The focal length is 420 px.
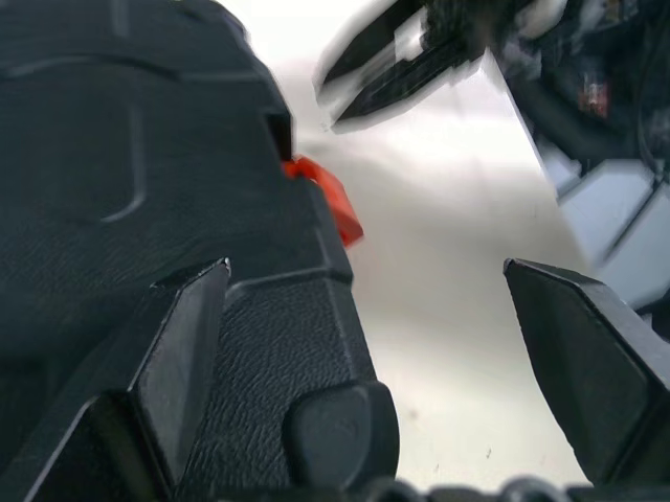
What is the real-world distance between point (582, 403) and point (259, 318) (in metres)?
0.073

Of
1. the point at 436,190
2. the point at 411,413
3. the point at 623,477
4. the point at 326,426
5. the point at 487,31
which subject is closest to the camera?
the point at 623,477

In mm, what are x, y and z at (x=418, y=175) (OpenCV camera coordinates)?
(47, -44, 234)

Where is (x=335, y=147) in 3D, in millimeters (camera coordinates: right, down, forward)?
(0, -59, 232)

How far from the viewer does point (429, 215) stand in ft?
0.707

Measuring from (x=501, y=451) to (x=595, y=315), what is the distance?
0.319 feet

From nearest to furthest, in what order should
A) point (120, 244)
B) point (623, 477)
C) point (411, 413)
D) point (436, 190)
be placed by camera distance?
point (623, 477), point (120, 244), point (411, 413), point (436, 190)

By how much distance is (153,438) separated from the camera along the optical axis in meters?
0.063

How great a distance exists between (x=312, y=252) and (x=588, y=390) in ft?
0.253

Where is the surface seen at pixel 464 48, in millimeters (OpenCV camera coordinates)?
(60, -96, 192)

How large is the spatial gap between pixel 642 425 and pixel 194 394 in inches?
2.88

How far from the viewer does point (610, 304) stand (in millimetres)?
72

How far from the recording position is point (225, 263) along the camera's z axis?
97mm

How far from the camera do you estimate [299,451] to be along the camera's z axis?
0.272 ft

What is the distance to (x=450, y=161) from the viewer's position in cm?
25.0

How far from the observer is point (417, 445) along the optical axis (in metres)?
0.141

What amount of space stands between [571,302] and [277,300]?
2.72 inches

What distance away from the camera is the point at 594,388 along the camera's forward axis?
70 mm

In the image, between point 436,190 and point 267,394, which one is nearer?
point 267,394

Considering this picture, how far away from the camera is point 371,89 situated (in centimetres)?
21.0

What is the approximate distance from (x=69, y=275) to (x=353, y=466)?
0.270 feet

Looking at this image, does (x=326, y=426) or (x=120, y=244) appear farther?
(x=120, y=244)

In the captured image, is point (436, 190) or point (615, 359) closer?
point (615, 359)
